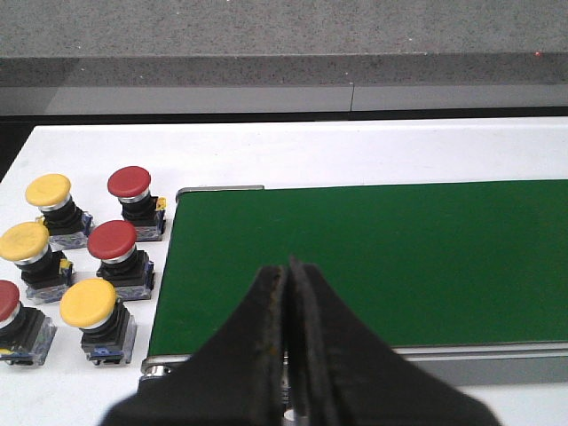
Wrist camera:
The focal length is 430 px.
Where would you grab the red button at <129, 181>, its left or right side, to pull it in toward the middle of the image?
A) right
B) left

A

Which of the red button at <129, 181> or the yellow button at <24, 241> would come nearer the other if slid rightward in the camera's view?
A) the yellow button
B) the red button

A

